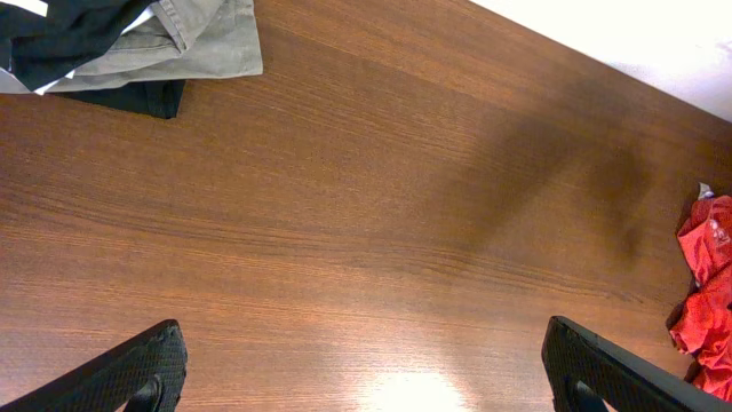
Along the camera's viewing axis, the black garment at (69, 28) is 12 in out.
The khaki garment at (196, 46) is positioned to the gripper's left.
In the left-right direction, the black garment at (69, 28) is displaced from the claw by 10 in left.
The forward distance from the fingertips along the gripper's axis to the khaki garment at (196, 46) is 14 in.
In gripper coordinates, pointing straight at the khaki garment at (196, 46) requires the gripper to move up.
